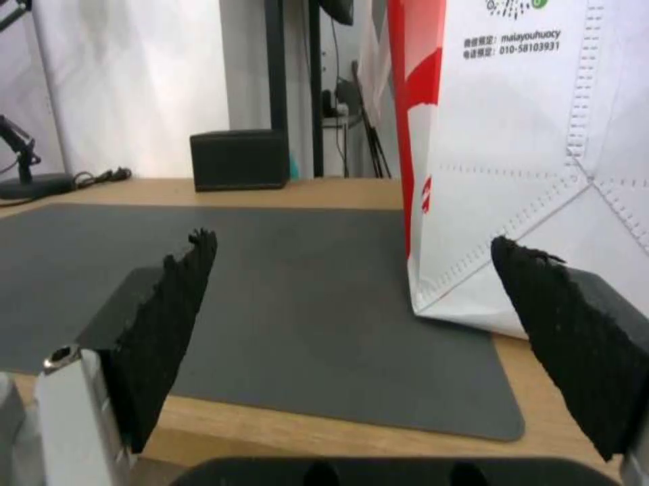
Tell me: the point at (x=608, y=184) or the point at (x=237, y=228), which is nearer the camera? Tell me briefly.
=> The point at (x=608, y=184), I think.
What's the spatial distance between the point at (x=237, y=228) and the point at (x=273, y=285)? Measure in inches. Tell me briefly.
=> roughly 7.3 in
Give the 3D distance separating the point at (x=608, y=184) and the point at (x=433, y=227). Measure in inches. Tell me briefly.
=> Somewhere around 4.3 in.
